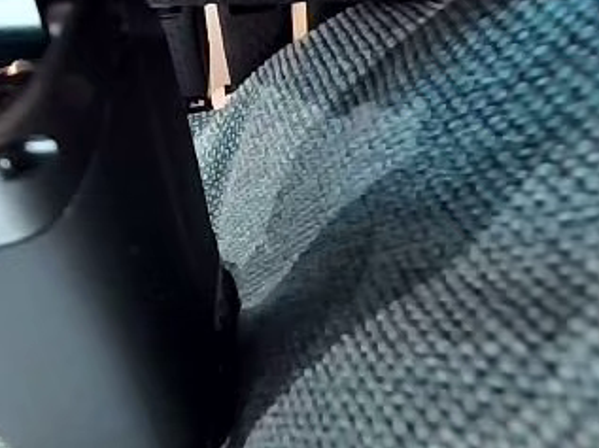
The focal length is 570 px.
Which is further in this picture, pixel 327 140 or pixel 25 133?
pixel 327 140

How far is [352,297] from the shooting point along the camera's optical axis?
0.231 feet

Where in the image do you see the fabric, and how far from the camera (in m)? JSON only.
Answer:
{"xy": [548, 322], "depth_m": 0.058}

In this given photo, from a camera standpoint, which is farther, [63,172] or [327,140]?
[327,140]

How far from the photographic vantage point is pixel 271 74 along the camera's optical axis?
0.10m

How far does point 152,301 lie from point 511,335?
0.04m

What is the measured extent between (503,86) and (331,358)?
38mm

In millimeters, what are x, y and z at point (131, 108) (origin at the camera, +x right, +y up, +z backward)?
(-17, 12, -57)

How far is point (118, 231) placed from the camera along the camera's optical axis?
0.06 metres

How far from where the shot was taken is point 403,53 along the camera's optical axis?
7.3 cm

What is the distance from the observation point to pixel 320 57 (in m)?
0.09

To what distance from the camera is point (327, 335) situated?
7.1 centimetres

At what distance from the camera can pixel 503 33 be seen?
0.07m

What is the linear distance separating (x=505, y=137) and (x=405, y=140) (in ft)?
0.04

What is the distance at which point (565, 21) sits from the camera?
0.205 ft

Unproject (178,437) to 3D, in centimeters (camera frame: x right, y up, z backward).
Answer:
(-1.5, -2.6, -7.2)

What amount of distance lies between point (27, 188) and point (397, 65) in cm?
4.8

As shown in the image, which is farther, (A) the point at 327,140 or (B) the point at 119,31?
(A) the point at 327,140
